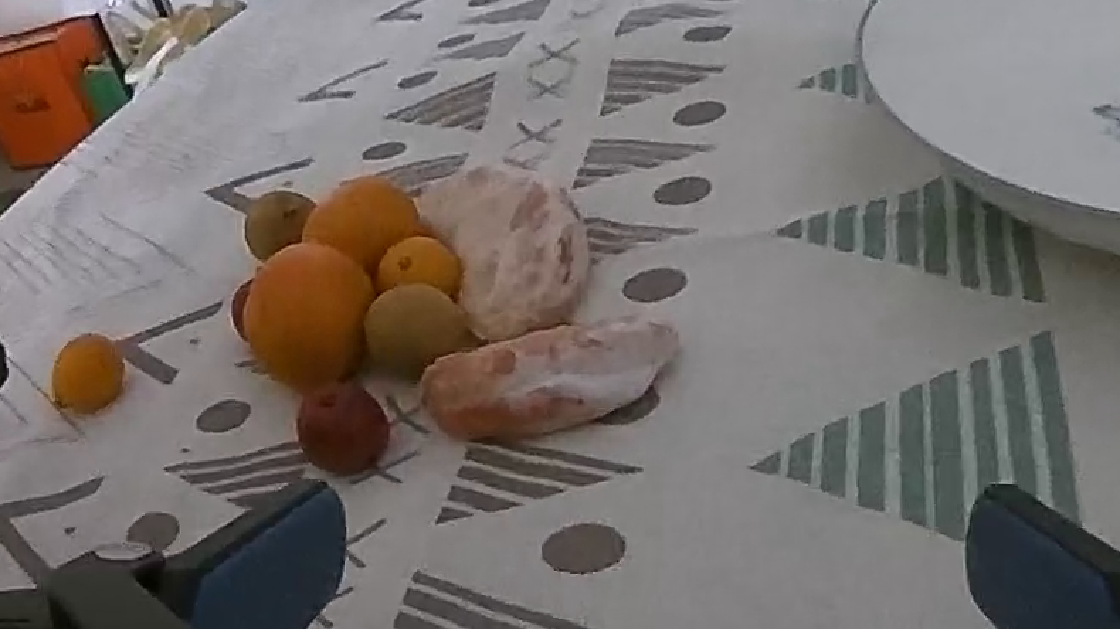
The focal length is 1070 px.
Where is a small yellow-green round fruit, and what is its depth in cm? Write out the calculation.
Position in the image: (411, 329)
Opposite edges: (369, 352), (457, 304)
Span in the image = sqrt((457 - 369)^2 + (352 - 304)^2) = 100 px
Physical span ≈ 2.9 cm
Depth = focal length * physical span / span in the image = 1070 * 2.9 / 100 = 31.0 cm
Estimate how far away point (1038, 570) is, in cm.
10.9
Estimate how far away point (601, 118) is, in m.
0.395
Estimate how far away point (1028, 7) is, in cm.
35.4
